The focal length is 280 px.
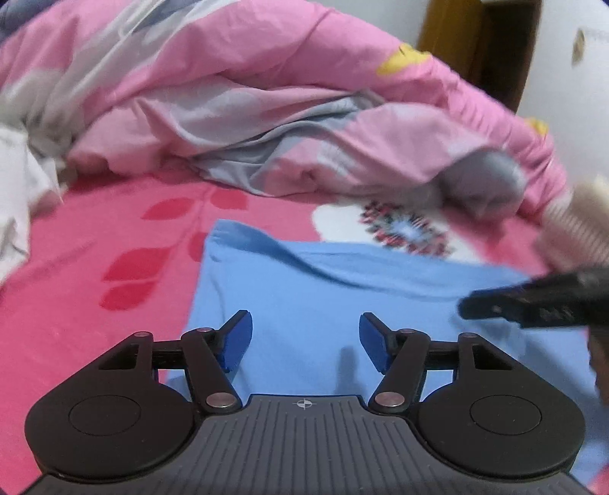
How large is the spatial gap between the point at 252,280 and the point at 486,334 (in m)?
0.216

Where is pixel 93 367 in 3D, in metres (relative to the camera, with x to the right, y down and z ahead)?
(-0.067, 0.037, 0.066)

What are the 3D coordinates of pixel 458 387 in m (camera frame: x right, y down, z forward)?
(0.042, 0.038, 0.064)

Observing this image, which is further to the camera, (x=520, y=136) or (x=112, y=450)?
(x=520, y=136)

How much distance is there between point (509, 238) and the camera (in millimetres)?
455

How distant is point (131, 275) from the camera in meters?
0.190

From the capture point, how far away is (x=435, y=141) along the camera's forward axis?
0.350m

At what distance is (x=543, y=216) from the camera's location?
1.394 feet

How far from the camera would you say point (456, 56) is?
5.822ft

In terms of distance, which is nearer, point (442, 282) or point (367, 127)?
point (442, 282)

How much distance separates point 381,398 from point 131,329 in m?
0.156

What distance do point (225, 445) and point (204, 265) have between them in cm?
18.0

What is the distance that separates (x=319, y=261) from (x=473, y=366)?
0.183 m

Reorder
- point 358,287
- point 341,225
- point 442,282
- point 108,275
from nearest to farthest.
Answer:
1. point 108,275
2. point 358,287
3. point 442,282
4. point 341,225

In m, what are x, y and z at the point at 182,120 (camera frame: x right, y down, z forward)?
(-0.140, -0.148, 0.280)

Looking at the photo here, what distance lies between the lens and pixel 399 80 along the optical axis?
14.05 inches

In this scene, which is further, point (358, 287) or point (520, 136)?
point (520, 136)

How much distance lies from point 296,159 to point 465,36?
8.479 ft

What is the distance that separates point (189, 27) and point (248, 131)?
0.500ft

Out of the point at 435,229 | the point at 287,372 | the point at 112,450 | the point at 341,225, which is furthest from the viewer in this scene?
the point at 435,229

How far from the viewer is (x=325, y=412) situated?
0.060 metres

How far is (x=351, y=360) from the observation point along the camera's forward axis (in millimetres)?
173

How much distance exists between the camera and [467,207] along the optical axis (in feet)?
1.456
